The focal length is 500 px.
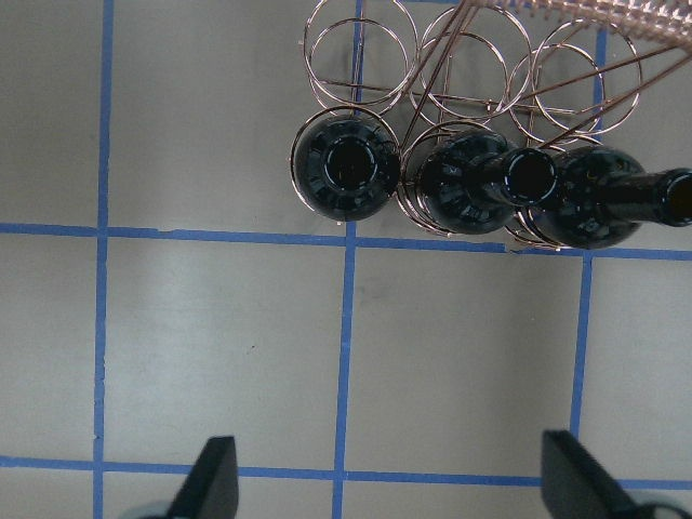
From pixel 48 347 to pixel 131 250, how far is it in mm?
130

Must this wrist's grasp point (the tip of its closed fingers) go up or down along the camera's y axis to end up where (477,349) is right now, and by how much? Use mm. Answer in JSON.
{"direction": "down", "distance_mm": 35}

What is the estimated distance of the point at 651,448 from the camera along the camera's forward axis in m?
0.514

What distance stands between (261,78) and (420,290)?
0.260m

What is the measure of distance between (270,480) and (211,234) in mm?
259

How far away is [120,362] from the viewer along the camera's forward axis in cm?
50.2

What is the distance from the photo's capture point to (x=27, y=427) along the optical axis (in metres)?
0.504

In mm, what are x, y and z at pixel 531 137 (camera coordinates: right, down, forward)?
(175, -116, 488)

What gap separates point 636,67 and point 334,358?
416mm

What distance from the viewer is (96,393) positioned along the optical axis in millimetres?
503

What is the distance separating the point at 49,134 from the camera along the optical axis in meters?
0.486

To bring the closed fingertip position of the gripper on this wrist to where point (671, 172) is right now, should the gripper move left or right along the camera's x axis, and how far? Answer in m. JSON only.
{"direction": "right", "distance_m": 0.146}

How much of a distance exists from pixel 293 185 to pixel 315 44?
0.138 m

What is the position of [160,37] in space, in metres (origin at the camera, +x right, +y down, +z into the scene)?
(-0.186, -0.212, 0.482)

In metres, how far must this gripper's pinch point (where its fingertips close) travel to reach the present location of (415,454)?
0.384

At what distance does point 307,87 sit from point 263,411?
327 mm

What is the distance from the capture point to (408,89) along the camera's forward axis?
0.473 m

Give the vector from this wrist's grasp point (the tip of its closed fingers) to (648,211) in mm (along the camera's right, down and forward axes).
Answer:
(141, -83, 97)

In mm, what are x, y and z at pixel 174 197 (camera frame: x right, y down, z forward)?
(-175, -58, 492)

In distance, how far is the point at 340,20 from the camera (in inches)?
19.02

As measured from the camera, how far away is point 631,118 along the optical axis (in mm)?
494

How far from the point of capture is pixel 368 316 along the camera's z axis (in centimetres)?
50.2
